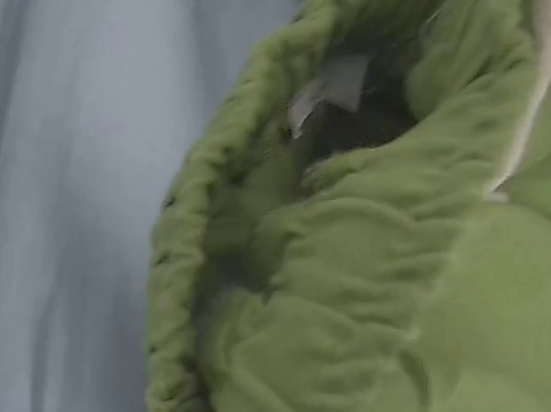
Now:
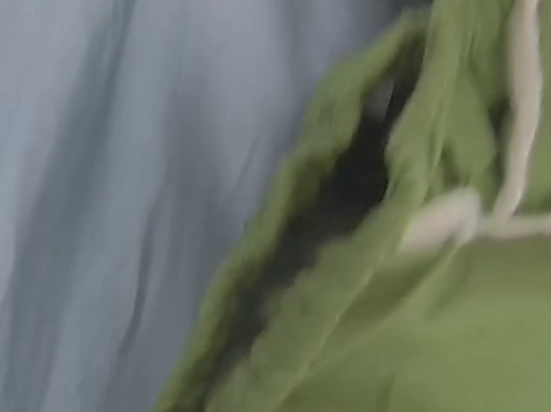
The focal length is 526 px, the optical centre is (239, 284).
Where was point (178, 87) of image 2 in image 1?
[68, 170]
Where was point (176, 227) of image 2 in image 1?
[73, 334]
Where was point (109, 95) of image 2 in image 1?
out of view
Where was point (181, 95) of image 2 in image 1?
[72, 179]
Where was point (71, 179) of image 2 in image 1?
out of view
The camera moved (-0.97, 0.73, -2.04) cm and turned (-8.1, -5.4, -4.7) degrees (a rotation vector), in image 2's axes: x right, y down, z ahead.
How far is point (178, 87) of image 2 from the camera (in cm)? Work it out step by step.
In image 1: (68, 170)
Lens distortion: too large to triangulate
Depth by eye ≈ 13.8 cm
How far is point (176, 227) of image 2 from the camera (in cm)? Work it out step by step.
In image 1: (73, 334)
Lens distortion: small
Corrected for the turn = (73, 334) rotated by (8.1, 5.4, 4.7) degrees = (126, 248)
Shift in x = 126 - 176 = -50 px
Pixels from centre = 126 - 239 = -113 px
Depth = (focal length × move right - pixels from centre × move ahead) / shift = (526 × (-0.97) - (-113) × (-2.04)) / (-50) = (-510.22 - 230.52) / (-50) = -740.74 / (-50) = 14.8 cm
